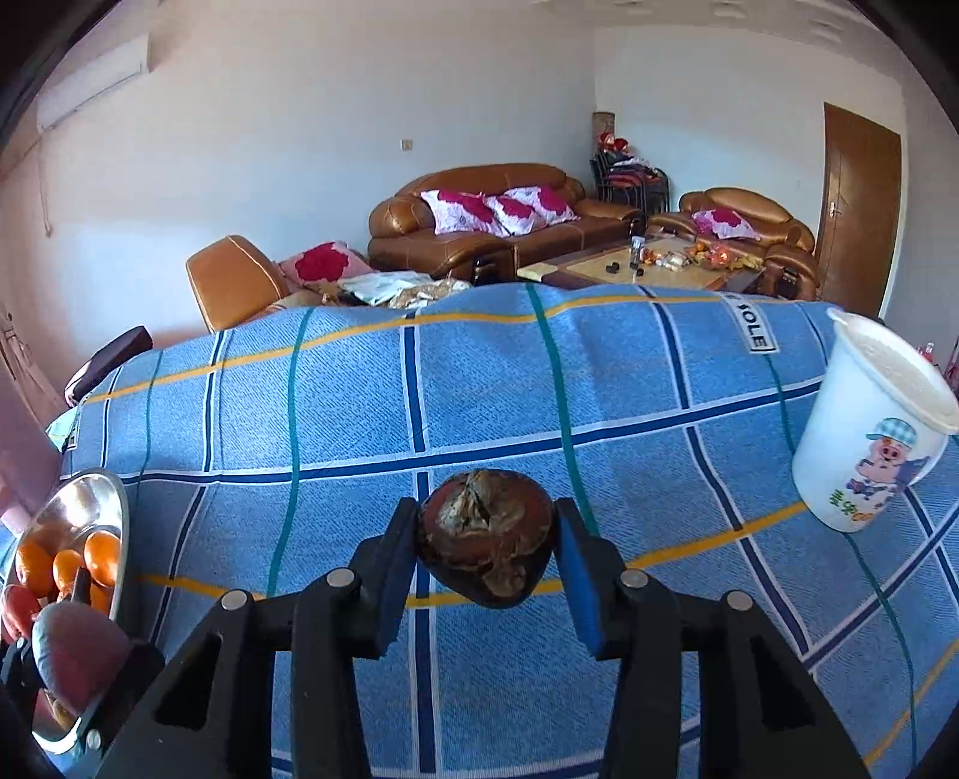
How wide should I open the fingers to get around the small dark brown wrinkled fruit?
Roughly 4.1 cm.

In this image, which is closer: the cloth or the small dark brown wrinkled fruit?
The small dark brown wrinkled fruit.

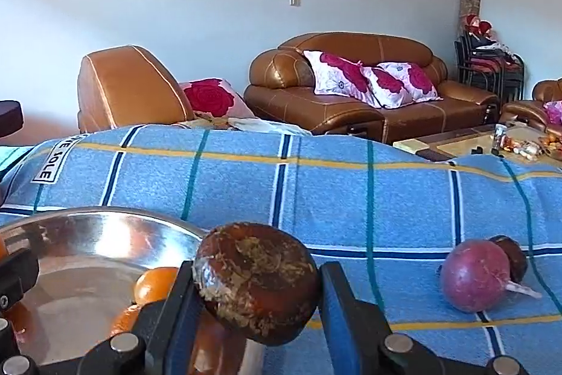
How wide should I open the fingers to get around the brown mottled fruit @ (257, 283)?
Roughly 4.0 cm.

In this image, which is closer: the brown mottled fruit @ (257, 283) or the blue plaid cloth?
The brown mottled fruit.

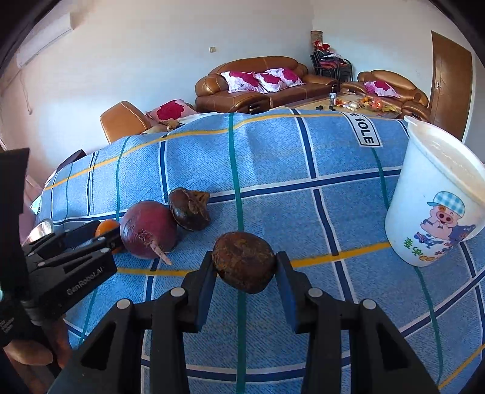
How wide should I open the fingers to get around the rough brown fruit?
Roughly 3.9 cm.

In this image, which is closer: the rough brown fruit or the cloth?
The rough brown fruit.

